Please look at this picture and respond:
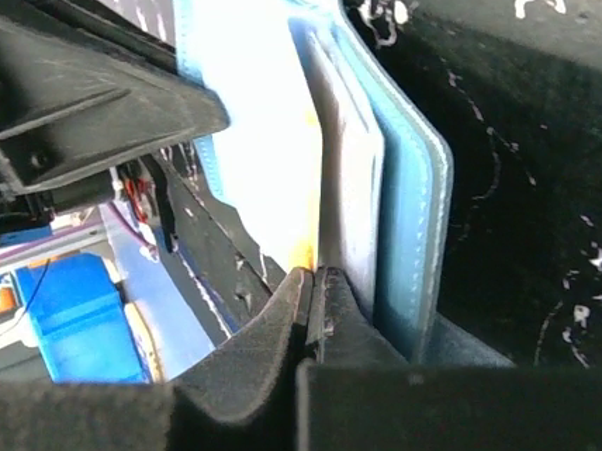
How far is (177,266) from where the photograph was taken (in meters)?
0.451

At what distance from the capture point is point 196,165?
32.5 centimetres

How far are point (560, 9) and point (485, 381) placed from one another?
0.267 feet

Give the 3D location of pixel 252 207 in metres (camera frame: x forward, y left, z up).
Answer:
(0.220, 0.017, 0.007)

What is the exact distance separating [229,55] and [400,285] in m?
0.102

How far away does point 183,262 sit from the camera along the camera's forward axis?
0.431 metres

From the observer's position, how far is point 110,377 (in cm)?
88.3

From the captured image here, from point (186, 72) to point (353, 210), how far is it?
0.110 metres

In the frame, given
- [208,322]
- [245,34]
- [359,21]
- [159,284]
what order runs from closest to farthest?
[359,21] < [245,34] < [208,322] < [159,284]

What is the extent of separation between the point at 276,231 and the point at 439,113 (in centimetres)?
8.4

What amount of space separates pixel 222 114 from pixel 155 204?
233 millimetres

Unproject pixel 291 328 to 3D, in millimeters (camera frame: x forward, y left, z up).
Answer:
(101, 1, -17)

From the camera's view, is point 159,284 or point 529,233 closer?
point 529,233

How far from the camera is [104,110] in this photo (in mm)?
219

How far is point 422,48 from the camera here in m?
0.128

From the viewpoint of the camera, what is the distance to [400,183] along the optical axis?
0.121 metres

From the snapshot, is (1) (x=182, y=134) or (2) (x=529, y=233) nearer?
(2) (x=529, y=233)

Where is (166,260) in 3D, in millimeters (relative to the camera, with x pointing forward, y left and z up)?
(490, 105, -27)

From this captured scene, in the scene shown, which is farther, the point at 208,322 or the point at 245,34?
the point at 208,322

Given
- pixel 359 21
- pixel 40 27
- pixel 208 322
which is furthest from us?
pixel 208 322

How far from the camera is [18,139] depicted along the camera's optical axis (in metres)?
0.224

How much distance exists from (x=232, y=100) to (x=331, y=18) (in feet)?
0.210

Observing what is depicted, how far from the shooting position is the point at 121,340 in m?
0.877
